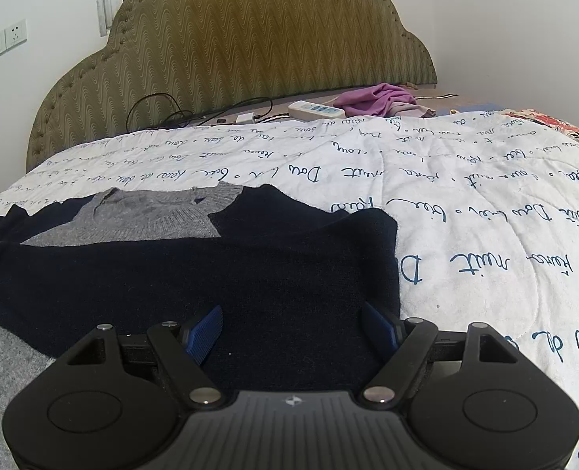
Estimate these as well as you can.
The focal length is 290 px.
depth order the purple cloth located at (376, 99) vs the navy-and-grey sweater located at (218, 259) - farther = The purple cloth
the white power strip located at (317, 110) distance from viewpoint = 27.5in
depth of the white quilt located at (475, 211) = 8.1in
sensor-to-point at (479, 84) distance = 51.8in
less depth (the point at (503, 43) vs the point at (233, 277)) = The point at (233, 277)
depth to the point at (462, 243) = 6.9in
the navy-and-grey sweater located at (218, 259) to the white power strip located at (317, 110) straight line = 25.3in
